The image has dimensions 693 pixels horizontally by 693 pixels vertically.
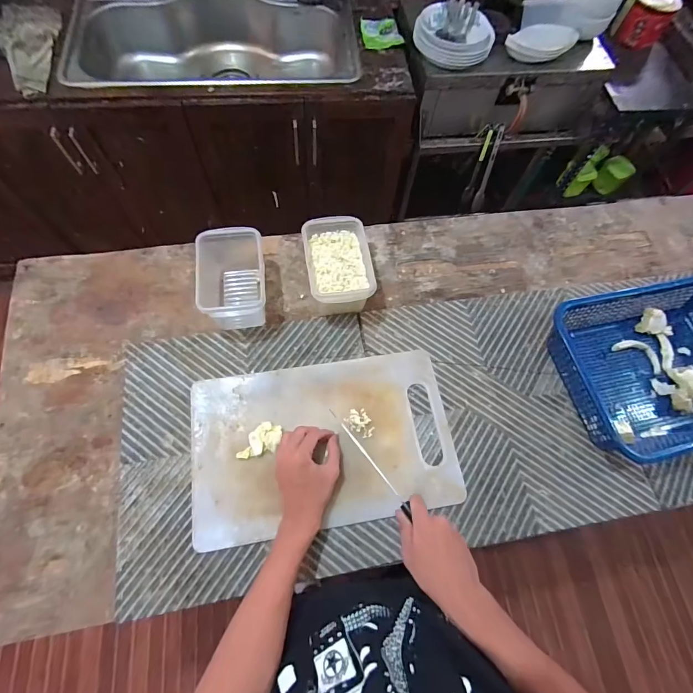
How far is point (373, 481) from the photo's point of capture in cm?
56.6

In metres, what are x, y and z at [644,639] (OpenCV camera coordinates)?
(1.055, 1.036, 1.331)

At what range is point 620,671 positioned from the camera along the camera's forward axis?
4.296 ft

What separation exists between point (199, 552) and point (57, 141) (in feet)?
3.967

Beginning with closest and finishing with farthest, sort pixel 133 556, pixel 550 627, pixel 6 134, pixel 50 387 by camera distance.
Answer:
pixel 133 556 < pixel 50 387 < pixel 6 134 < pixel 550 627

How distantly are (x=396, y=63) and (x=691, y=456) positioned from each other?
1212mm

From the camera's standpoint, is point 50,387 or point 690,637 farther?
point 690,637

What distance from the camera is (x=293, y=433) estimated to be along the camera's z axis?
0.555m

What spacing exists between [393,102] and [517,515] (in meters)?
1.104

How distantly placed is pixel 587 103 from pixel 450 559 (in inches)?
56.75

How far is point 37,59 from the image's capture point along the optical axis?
1.053m

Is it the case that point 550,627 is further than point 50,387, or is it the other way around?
point 550,627

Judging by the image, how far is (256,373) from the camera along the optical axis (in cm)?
62.4

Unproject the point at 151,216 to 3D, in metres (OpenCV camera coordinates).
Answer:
(-0.733, -0.489, 1.415)

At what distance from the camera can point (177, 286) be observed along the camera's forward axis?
2.292ft

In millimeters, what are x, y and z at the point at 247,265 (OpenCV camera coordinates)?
(-193, -158, 731)

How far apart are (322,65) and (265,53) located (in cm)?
21.0

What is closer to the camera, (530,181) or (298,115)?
(298,115)

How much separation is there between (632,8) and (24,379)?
1855mm

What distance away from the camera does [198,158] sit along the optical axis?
4.090ft

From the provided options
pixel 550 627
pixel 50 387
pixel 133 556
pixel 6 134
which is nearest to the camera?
pixel 133 556

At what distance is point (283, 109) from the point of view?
1.081m

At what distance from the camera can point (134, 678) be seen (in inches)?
46.10
